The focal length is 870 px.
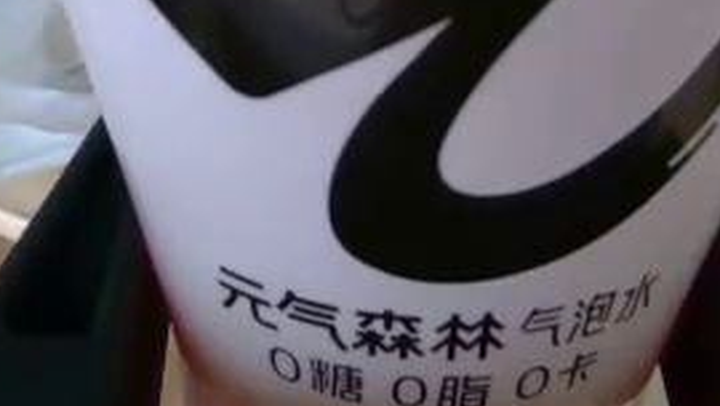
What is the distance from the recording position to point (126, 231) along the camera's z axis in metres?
0.091

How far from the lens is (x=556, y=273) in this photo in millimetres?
72

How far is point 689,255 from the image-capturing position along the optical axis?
3.18 inches

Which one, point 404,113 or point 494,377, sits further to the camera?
point 494,377

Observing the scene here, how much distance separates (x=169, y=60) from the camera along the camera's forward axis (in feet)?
0.204

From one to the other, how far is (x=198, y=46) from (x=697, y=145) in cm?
3.9

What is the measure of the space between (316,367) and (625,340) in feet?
0.095

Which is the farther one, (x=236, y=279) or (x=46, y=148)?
(x=46, y=148)

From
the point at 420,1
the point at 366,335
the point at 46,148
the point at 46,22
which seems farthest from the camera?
the point at 46,22

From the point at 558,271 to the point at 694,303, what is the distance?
0.101 ft

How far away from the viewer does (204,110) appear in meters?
0.064

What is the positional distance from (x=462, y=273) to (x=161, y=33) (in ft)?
0.098

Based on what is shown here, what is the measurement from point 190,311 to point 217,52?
1.40 inches

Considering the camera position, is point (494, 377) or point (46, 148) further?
point (46, 148)

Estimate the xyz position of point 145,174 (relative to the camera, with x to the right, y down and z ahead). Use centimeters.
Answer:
(-1.9, -0.3, 7.6)

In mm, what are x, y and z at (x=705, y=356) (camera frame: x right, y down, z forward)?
(35, 16, 92)

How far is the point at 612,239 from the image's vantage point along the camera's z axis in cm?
7.1

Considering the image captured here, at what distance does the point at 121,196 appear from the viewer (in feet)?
0.312

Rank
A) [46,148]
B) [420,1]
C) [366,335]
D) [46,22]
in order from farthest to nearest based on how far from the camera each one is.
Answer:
[46,22]
[46,148]
[366,335]
[420,1]

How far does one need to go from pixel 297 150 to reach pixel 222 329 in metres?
0.027

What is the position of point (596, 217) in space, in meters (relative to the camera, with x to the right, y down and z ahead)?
(0.018, 0.001, 0.068)

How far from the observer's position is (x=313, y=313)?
0.075m

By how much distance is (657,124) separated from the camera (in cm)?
6.4
